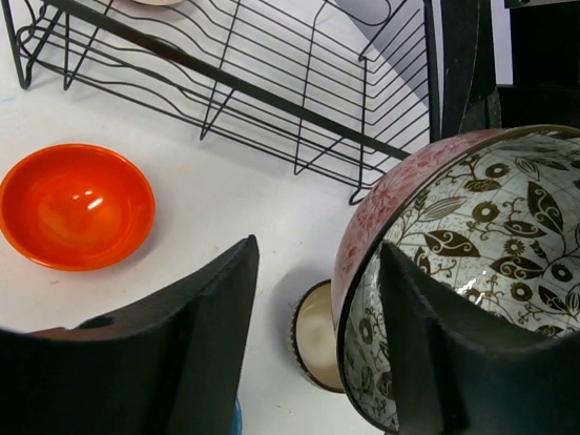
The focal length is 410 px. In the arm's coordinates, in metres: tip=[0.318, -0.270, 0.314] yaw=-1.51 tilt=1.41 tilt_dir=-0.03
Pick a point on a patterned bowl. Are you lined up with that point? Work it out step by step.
Patterned bowl: pixel (494, 230)
Going straight down, the gripper lands at: (318, 250)
Gap right in the image ≈ 0.074 m
Gap up in the image ≈ 0.019 m
Image right, in the arm's axes = (cos(yaw), sin(yaw)) = (cos(-1.51), sin(-1.51)) = (0.061, -0.998)
Image up, in the arm's axes = (-sin(yaw), cos(yaw)) = (0.998, 0.061)
Move = gap right * image right + gap up * image up = 0.074 * (0.061, -0.998) + 0.019 * (0.998, 0.061) = (0.023, -0.073) m
New position = tip + move = (0.318, -0.270) + (0.023, -0.073) = (0.341, -0.343) m
Distance to move = sqrt(0.023^2 + (-0.073)^2) = 0.077 m
Lined up (within 0.02 m)? 0.077 >= 0.02, so no
